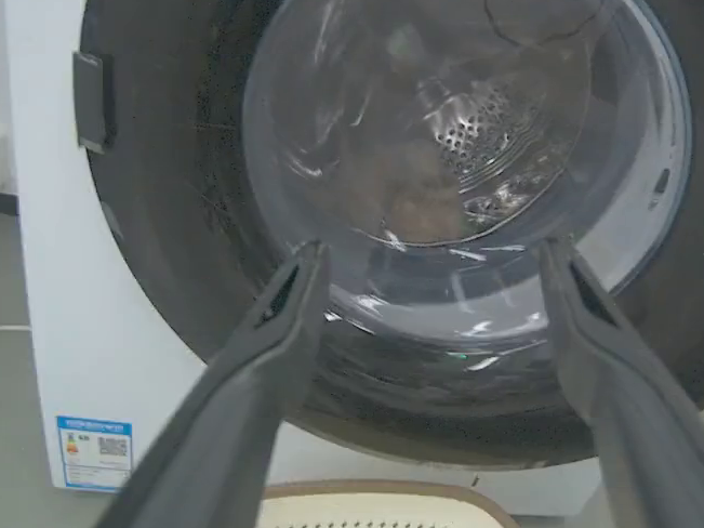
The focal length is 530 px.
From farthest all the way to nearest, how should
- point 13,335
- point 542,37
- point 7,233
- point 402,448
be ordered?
point 7,233 → point 13,335 → point 402,448 → point 542,37

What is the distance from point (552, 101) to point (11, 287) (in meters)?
0.882

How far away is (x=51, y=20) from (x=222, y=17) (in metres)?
0.111

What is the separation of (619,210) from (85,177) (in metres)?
0.416

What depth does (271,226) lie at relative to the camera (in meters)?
0.450

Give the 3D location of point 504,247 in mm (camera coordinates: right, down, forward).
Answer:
(141, -15, 477)

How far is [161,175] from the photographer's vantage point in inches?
15.47

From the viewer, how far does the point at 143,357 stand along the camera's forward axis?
0.517 m

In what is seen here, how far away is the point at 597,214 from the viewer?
0.427 metres

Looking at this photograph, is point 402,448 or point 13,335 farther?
point 13,335

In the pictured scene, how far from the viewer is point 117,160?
0.381 meters

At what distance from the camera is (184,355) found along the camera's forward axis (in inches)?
20.29

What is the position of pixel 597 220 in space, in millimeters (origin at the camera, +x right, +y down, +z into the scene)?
(210, -36, 426)

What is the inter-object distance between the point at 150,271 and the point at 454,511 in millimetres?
369

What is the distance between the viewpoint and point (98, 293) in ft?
1.575

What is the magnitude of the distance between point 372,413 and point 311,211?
6.95 inches

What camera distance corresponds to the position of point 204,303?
0.443 m

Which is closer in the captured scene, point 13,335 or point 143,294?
point 143,294

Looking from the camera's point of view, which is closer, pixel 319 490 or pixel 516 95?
pixel 516 95

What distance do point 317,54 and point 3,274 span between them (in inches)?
30.90

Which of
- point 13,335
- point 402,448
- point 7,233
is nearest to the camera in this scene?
point 402,448

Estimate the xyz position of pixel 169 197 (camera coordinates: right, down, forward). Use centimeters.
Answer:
(-12.9, -4.8, 40.1)

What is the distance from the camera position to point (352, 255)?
1.592ft
